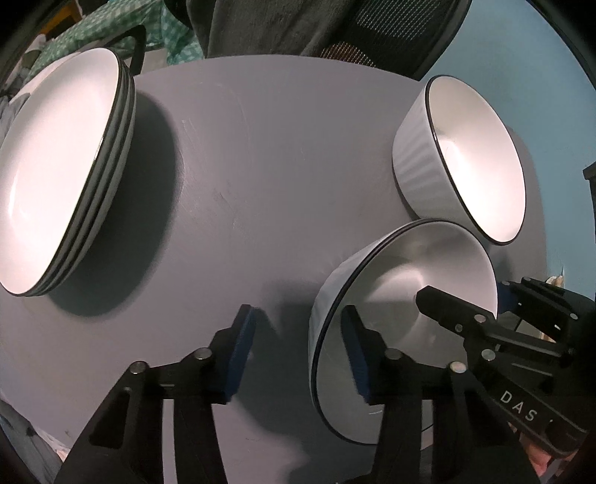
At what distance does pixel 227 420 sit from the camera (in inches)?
4.92

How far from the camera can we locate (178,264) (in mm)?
123

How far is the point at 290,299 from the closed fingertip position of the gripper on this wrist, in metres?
0.008

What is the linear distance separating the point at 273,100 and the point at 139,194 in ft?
0.360

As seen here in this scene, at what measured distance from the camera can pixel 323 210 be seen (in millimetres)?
139

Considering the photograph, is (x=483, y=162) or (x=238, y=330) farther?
(x=483, y=162)

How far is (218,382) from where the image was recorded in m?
0.065

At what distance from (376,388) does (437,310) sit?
73mm

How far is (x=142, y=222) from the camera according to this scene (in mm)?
118

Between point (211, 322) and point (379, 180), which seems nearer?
point (211, 322)

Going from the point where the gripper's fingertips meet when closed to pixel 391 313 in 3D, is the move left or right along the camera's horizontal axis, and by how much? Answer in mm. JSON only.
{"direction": "right", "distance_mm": 64}

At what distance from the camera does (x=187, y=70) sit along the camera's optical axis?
0.121 meters

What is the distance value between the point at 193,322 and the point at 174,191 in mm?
81

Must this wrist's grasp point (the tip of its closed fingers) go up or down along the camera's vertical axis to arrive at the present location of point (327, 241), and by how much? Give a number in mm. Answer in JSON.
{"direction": "up", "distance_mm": 41}

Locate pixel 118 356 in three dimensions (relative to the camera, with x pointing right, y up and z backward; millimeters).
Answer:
(-127, -75, -112)

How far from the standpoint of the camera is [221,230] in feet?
0.418

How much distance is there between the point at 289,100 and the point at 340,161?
0.058m

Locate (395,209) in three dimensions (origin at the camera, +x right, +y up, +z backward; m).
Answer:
(0.069, 0.029, -0.148)

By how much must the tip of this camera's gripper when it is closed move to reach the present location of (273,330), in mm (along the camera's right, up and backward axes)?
(-14, -14, -2)

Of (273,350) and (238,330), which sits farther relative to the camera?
(273,350)

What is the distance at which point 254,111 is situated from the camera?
0.429 ft

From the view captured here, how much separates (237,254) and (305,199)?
2.06 inches

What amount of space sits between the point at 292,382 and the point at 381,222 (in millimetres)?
123

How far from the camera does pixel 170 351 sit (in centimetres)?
12.0

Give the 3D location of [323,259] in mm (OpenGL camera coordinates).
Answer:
(16, -5, -138)
